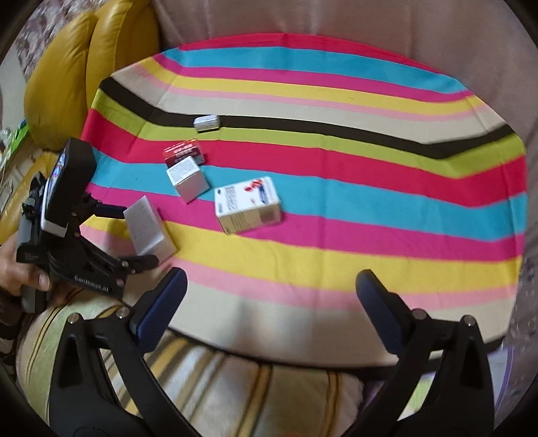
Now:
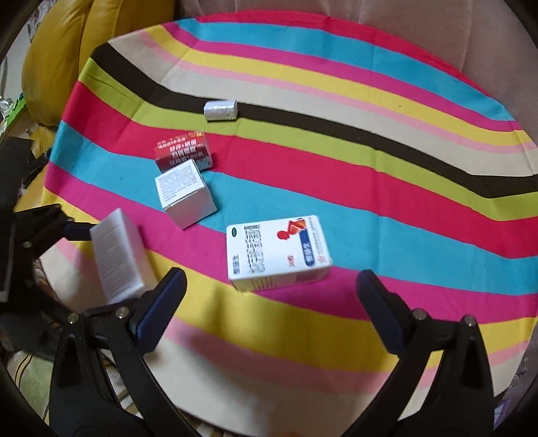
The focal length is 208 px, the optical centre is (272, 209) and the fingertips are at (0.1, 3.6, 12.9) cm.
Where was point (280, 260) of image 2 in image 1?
[246, 202]
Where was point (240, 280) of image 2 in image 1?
[224, 218]
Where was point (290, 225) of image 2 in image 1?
[252, 183]
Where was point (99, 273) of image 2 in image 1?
[131, 237]
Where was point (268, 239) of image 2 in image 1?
[239, 192]
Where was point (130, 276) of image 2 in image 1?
[155, 234]
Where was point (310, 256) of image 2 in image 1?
[265, 198]
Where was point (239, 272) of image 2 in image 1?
[222, 211]
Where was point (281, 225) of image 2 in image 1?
[247, 184]
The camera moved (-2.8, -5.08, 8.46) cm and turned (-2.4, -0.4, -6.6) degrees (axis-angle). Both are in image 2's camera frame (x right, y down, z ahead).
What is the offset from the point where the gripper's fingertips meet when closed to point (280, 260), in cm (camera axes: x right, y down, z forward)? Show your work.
In image 1: (246, 202)
Lens distortion: small
Corrected for the turn = (246, 202) rotated by (2.4, 0.4, 6.6) degrees = (249, 190)
Parallax in y = 190 - 260 = -70 px
Pixels from centre = 190 - 209 = -19 px
Depth = (focal length · move down - pixels from centre · move ahead) / parallax = (208 · (-5.08) - (-19) · 8.46) / (-70) = (-1056.64 - (-160.74)) / (-70) = -895.9 / (-70) = 12.8 cm
Right of the camera = (x - centre x) · depth / focal length = (280 - 272) · 12.8 / 208 = 0.5 cm
Down from the camera = (y - centre y) · depth / focal length = (260 - 209) · 12.8 / 208 = 3.1 cm
From the fingertips = (right, down, depth) - fingertips = (0.5, 3.1, 12.8) - (0.1, 3.6, 12.9) = (0.4, -0.5, -0.1) cm
Is that point where the fingertips would close? yes
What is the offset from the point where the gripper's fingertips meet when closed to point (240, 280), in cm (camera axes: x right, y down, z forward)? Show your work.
In image 1: (224, 218)
Lens distortion: small
Corrected for the turn = (224, 218) rotated by (2.4, 0.4, 6.6) degrees = (225, 204)
Parallax in y = 204 - 280 = -76 px
Pixels from centre = 204 - 209 = -5 px
Depth = (focal length · move down - pixels from centre · move ahead) / parallax = (208 · (-5.08) - (-5) · 8.46) / (-76) = (-1056.64 - (-42.3)) / (-76) = -1014.34 / (-76) = 13.3 cm
Right of the camera ≈ -2.1 cm
Down from the camera ≈ 4.8 cm
From the fingertips = (right, down, depth) - fingertips = (-2.1, 4.8, 13.3) - (0.1, 3.6, 12.9) = (-2.2, 1.2, 0.4) cm
Is that point where the fingertips would close? maybe
